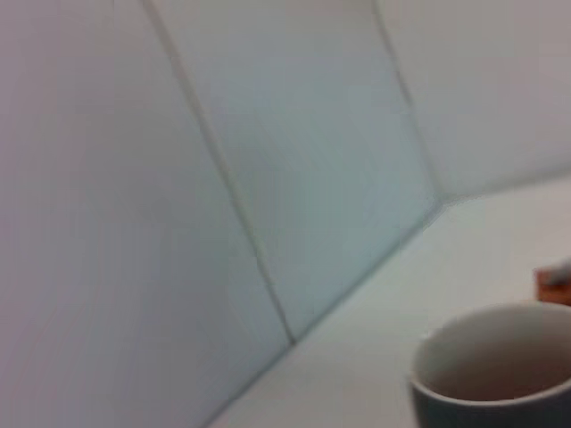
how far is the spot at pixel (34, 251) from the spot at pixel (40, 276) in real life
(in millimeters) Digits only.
17
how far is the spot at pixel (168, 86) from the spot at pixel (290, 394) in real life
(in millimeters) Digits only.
269
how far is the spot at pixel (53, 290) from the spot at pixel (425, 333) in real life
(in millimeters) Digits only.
288
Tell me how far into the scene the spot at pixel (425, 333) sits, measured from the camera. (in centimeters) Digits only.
45.2
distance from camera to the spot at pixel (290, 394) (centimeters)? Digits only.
43.7
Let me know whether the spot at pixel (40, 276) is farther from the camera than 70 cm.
no
